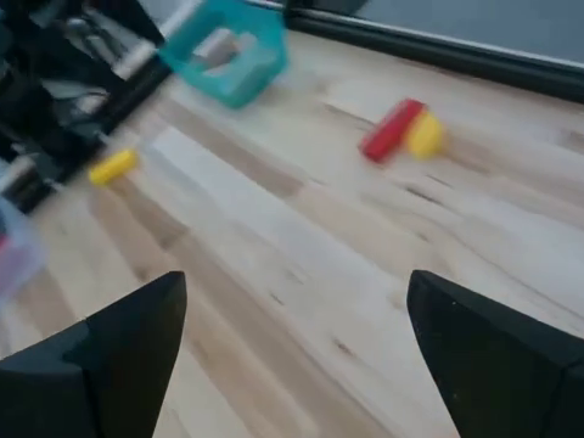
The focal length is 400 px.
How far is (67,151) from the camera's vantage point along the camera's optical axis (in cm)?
60.3

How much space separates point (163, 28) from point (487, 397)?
2.768ft

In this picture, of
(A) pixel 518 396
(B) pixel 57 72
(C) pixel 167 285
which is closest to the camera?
(A) pixel 518 396

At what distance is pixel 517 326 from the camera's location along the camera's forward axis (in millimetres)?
75

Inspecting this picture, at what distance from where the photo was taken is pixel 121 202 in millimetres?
536

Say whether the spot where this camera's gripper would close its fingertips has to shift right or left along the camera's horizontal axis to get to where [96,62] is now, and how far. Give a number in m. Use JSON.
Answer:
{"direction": "left", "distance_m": 0.159}

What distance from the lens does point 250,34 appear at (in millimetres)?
594

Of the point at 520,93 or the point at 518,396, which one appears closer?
the point at 518,396

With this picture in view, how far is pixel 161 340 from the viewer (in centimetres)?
8.5

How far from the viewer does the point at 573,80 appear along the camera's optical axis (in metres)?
0.37

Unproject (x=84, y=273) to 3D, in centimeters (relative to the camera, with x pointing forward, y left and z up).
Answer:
(49.1, 26.9, -7.0)

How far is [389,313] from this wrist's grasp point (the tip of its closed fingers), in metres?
0.24

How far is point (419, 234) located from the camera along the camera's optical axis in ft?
1.18

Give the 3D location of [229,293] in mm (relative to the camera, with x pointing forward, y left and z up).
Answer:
(397, 64, -76)

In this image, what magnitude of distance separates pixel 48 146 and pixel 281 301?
18.36 inches

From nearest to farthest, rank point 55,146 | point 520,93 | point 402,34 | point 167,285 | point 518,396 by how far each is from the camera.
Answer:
point 518,396 → point 167,285 → point 520,93 → point 402,34 → point 55,146

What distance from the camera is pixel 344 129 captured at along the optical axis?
1.499 ft

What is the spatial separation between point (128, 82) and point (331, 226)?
50.0cm

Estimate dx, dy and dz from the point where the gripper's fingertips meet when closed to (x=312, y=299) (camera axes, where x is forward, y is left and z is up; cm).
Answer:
(25.4, -1.6, -5.5)

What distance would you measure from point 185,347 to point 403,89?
36.4 centimetres

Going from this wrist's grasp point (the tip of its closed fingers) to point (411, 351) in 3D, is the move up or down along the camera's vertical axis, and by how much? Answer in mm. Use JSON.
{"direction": "down", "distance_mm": 83}

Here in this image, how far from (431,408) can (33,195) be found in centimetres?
63.1

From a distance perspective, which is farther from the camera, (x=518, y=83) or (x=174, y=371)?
(x=518, y=83)

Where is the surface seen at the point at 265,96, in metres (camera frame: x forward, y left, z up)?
(0.539, 0.037, 0.167)

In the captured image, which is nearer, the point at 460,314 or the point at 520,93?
the point at 460,314

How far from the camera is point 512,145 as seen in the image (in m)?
0.37

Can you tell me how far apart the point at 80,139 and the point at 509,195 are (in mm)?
601
